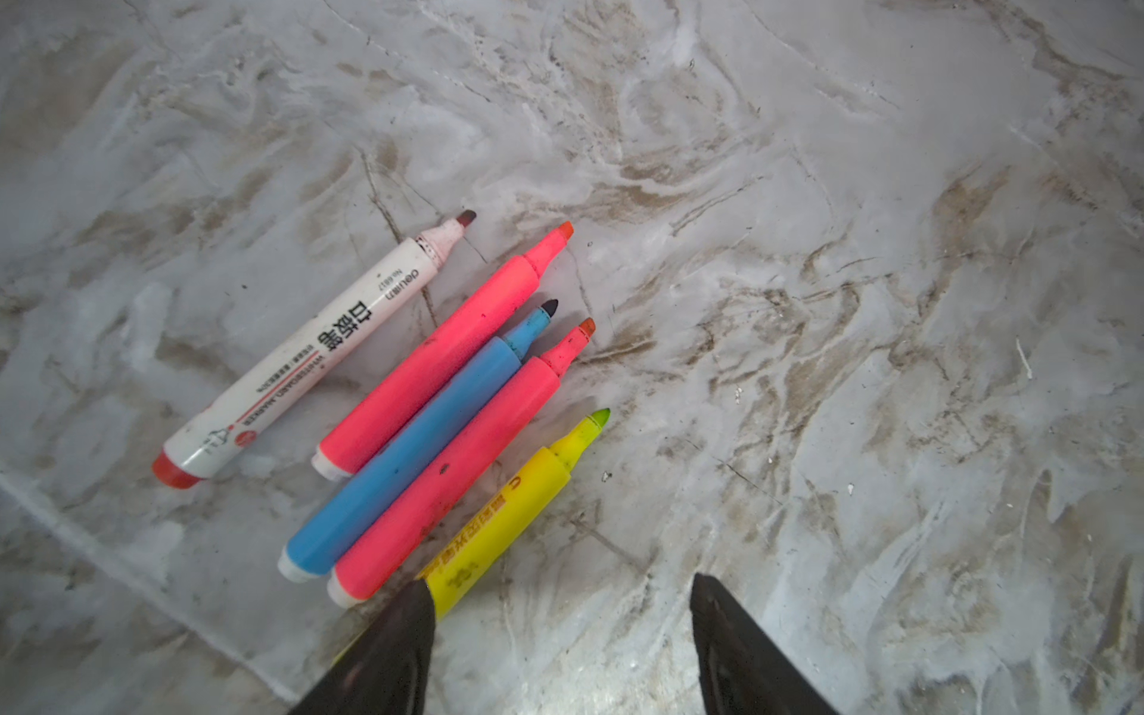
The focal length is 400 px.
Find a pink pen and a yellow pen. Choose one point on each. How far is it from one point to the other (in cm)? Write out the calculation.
Pink pen: at (419, 510), depth ≈ 13.3 cm
Yellow pen: at (462, 562), depth ≈ 13.1 cm
Difference in the image plane ≈ 2.1 cm
Depth difference = 13.3 - 13.1 = 0.2 cm
Distance = √(difference in the image plane² + depth difference²) = √(2.1² + 0.2²) = 2.1 cm
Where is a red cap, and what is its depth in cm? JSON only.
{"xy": [164, 468], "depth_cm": 12.4}
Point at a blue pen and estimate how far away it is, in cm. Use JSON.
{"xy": [323, 540], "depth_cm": 12.7}
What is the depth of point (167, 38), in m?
0.161
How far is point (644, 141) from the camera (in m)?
0.181
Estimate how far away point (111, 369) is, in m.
0.140
